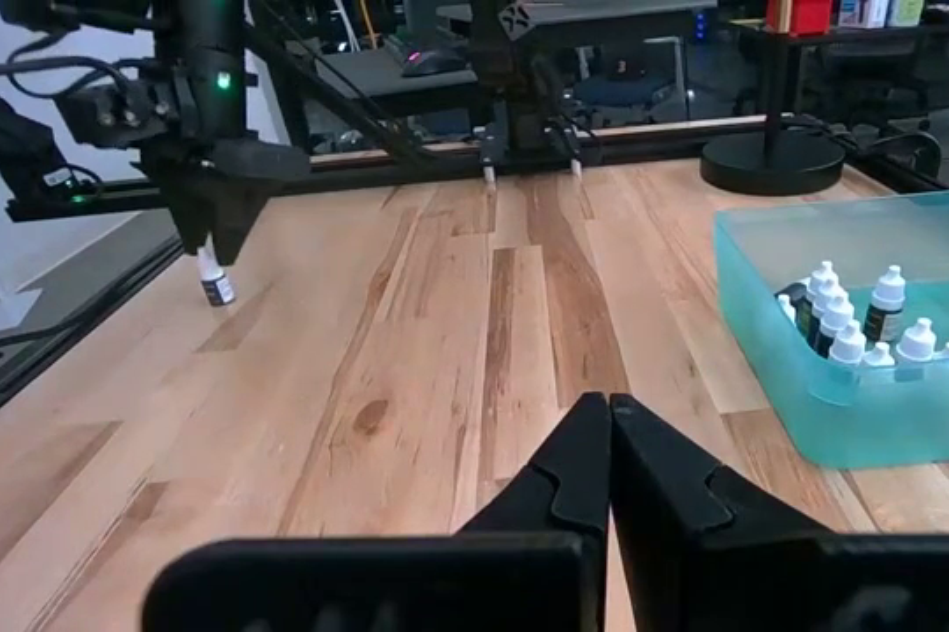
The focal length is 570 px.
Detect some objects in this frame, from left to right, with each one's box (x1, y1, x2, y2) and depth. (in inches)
- office chair: [571, 39, 682, 128]; 127.4 in
- black round base: [699, 130, 845, 197]; 23.7 in
- office chair: [815, 39, 930, 132]; 127.5 in

